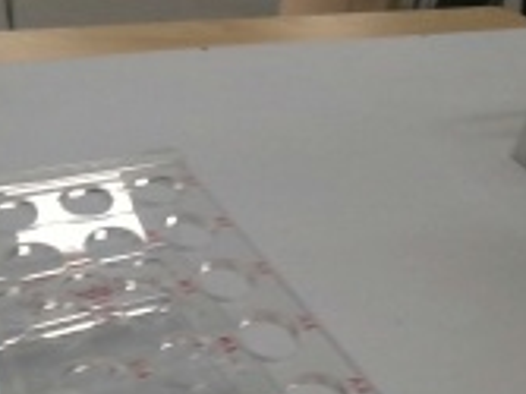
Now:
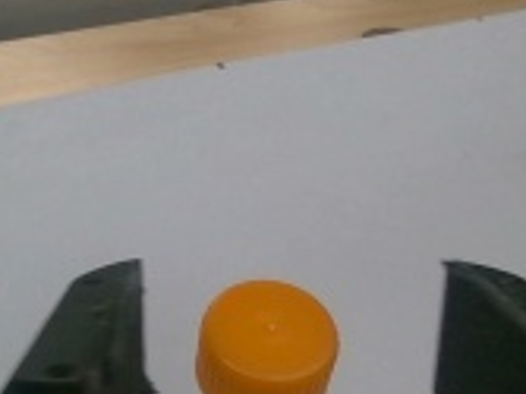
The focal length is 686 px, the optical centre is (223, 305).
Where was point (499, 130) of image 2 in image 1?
[421, 105]
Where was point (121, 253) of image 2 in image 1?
[110, 152]
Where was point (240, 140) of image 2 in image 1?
[212, 94]
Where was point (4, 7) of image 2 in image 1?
hidden
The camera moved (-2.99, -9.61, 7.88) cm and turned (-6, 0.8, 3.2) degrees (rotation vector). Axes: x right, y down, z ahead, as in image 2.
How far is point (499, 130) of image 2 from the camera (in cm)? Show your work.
Same point in image 1: (421, 105)
Lens distortion: small
Corrected for the turn = (421, 105) rotated by (6, -0.8, -3.2) degrees = (404, 14)
Parallax in y = 14 - 130 = -116 px
Pixels from centre = 14 - 305 = -291 px
Depth = (focal length · move down - pixels from centre · move ahead) / parallax = (686 · (-9.61) - (-291) · 7.88) / (-116) = (-6592.46 - (-2293.08)) / (-116) = -4299.38 / (-116) = 37.1 cm
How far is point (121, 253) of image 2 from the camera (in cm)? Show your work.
Same point in image 1: (110, 152)
Lens distortion: small
Corrected for the turn = (110, 152) rotated by (6, -0.8, -3.2) degrees = (86, 81)
Parallax in y = 81 - 253 = -172 px
Pixels from centre = 81 - 305 = -224 px
Depth = (focal length · move down - pixels from centre · move ahead) / parallax = (686 · (-9.61) - (-224) · 7.88) / (-172) = (-6592.46 - (-1765.12)) / (-172) = -4827.34 / (-172) = 28.1 cm
